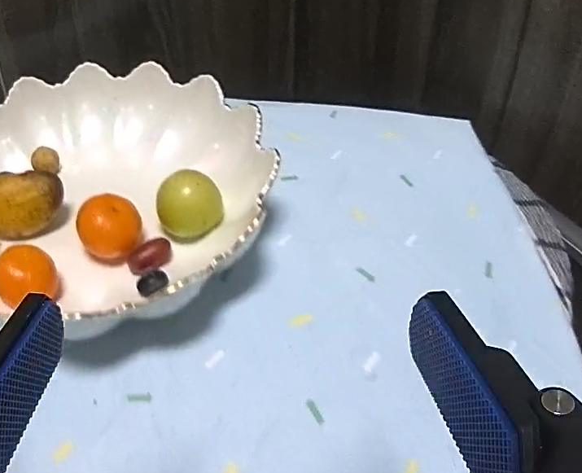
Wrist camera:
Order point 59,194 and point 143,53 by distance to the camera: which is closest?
point 59,194
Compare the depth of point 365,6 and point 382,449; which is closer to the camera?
point 382,449
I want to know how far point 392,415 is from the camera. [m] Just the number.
0.278
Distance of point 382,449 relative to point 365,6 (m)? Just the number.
0.523
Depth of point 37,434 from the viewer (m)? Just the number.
0.252
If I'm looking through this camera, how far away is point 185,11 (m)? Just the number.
0.614
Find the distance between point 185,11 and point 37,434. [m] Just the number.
0.557
